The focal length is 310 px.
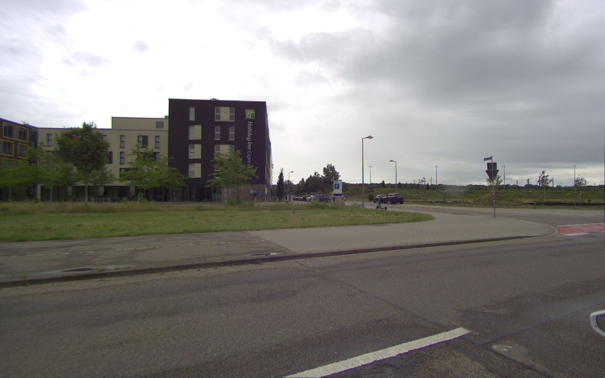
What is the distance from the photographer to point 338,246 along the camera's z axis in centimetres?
739

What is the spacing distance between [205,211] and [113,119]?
54.3 metres

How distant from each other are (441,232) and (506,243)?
1.83 metres

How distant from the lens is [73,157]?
2022cm

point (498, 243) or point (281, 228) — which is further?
point (281, 228)

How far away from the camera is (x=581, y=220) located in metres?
14.4

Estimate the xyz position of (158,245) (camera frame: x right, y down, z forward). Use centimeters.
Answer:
(-341, 122, 722)

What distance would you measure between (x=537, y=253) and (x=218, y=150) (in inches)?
1911

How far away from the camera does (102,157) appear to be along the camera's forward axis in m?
21.4

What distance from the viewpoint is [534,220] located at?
1483 centimetres

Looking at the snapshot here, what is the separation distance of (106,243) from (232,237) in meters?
3.01

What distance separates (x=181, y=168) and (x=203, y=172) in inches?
137

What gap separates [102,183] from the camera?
48405 millimetres

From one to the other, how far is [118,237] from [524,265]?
31.4 ft

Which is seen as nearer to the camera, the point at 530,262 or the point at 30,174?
the point at 530,262

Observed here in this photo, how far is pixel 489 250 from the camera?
7332mm

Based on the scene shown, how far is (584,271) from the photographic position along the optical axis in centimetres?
550

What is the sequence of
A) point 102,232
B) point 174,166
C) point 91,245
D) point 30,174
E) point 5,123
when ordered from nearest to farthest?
point 91,245 → point 102,232 → point 30,174 → point 174,166 → point 5,123

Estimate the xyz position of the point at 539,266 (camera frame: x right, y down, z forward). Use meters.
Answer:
(4.43, 1.37, 5.85)

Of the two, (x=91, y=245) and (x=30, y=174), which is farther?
(x=30, y=174)

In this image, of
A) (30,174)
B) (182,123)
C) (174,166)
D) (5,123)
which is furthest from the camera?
(5,123)

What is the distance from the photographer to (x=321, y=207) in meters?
24.8

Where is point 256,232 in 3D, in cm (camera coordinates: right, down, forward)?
(-151, 123, 972)
